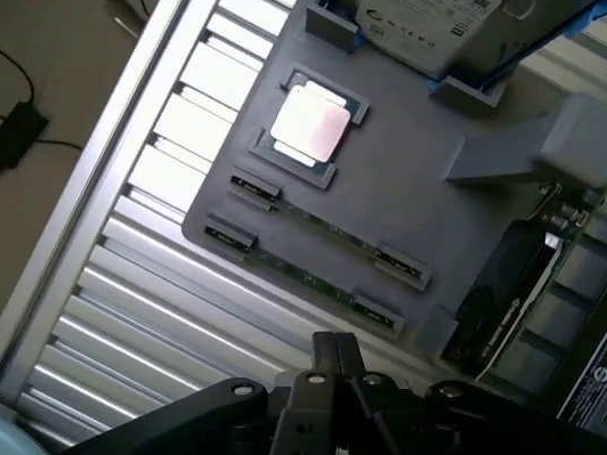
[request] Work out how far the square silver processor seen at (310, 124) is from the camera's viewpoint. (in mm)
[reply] Looks like 286 mm.
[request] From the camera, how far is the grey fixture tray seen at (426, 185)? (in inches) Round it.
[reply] I'd estimate 12 in.
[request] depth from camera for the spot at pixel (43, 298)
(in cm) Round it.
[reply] It's roughly 32 cm from the lens.
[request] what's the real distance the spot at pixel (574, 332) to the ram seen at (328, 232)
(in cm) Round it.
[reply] About 19 cm.
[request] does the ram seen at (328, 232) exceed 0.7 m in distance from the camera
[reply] no
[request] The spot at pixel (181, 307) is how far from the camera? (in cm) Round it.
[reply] It's about 32 cm away.
